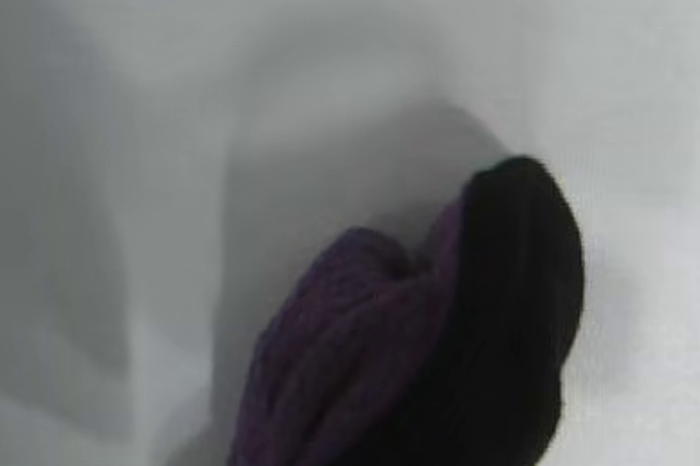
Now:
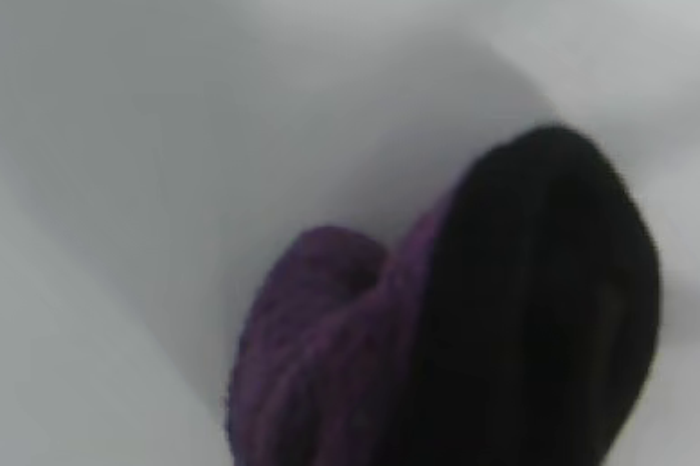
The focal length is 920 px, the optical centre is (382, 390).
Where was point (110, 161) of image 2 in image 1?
out of view
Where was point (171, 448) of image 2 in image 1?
out of view
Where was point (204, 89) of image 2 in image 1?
out of view
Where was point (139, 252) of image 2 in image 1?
out of view
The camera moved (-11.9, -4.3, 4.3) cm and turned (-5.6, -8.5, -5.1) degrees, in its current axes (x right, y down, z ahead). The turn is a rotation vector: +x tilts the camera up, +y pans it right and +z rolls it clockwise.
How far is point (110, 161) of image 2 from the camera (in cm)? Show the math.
Same point in image 1: out of view, so can't triangulate
Depth by eye ≈ 12.7 cm
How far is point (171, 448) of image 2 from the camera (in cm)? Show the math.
Same point in image 1: out of view, so can't triangulate
Depth by eye ≈ 14.3 cm
